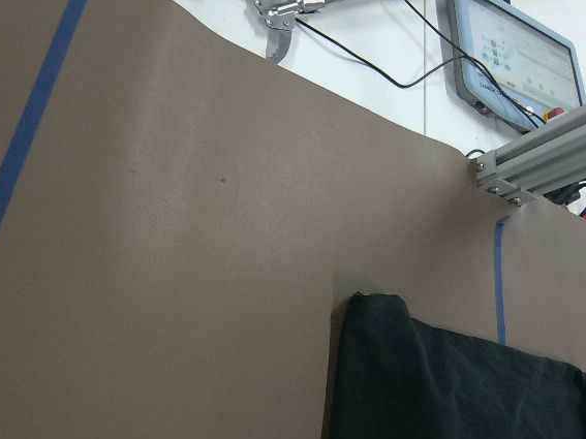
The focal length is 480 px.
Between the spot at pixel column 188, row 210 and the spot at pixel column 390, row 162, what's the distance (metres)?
0.193 metres

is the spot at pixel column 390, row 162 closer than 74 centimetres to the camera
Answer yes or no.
Yes.

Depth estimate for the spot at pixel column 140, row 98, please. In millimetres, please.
Depth: 318 millimetres.

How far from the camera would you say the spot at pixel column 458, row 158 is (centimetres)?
Around 46.7 centimetres.

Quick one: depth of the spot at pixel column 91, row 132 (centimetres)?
Looks like 29.4 centimetres.

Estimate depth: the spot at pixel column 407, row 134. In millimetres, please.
Around 444 millimetres.

